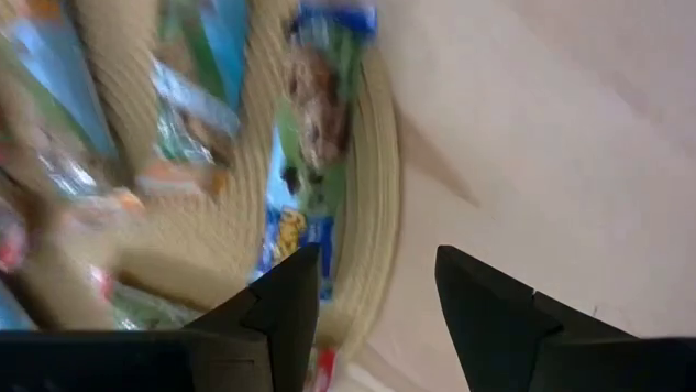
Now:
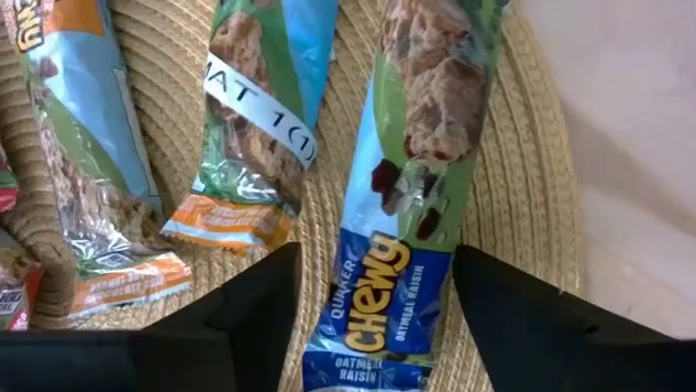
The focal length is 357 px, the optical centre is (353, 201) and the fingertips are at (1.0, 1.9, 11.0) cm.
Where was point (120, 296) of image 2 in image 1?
[89, 215]
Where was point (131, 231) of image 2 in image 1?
[96, 173]
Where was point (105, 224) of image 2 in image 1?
[74, 166]
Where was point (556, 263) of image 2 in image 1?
[386, 215]
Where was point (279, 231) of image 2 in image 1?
[216, 180]
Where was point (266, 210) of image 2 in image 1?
[206, 168]
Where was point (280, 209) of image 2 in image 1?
[216, 167]
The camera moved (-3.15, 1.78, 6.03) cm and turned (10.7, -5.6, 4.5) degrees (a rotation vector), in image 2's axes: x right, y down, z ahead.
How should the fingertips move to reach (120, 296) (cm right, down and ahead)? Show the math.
Same point in image 1: (89, 215)
Lens distortion: small, but the point shifts too little to triangulate reliably
Depth ≈ 12.2 cm
Right of the camera = (x − centre x) × depth ÷ focal length = (120 − 353) × 12.2 ÷ 357 = -8.0 cm
Down from the camera = (y − centre y) × depth ÷ focal length = (296 − 201) × 12.2 ÷ 357 = 3.2 cm
Offset = (right, down, depth) − fingertips = (-8.0, 3.2, 12.2) − (1.0, 1.9, 11.0) = (-9.0, 1.3, 1.2) cm
Between the fingers? no
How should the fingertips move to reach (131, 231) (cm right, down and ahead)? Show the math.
Same point in image 1: (96, 173)
Lens distortion: small
Without the rotation = (96, 173) rotated by (-10.7, 5.6, -4.5) degrees = (145, 257)
Disparity in y = 257 − 231 = 26 px
Pixels from centre = 257 − 201 = 56 px
Depth = (focal length × move down − pixels from centre × move ahead) ÷ disparity = (357 × 1.78 − 56 × 6.03) ÷ 26 = (635.46 − 337.68) ÷ 26 = 297.78 ÷ 26 = 11.5 cm
Right of the camera = (x − centre x) × depth ÷ focal length = (131 − 353) × 11.5 ÷ 357 = -7.2 cm
Down from the camera = (y − centre y) × depth ÷ focal length = (231 − 201) × 11.5 ÷ 357 = 1.0 cm
Offset = (right, down, depth) − fingertips = (-7.2, 1.0, 11.5) − (1.0, 1.9, 11.0) = (-8.2, -0.9, 0.5) cm
Between the fingers? no
